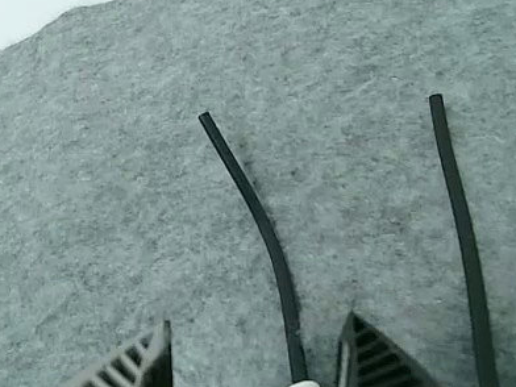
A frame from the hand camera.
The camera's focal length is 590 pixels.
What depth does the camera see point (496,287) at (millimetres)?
197
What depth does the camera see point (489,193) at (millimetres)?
223
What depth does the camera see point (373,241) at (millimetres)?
224
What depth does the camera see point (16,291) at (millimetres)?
263
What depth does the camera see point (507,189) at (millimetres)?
222
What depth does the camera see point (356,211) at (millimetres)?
236
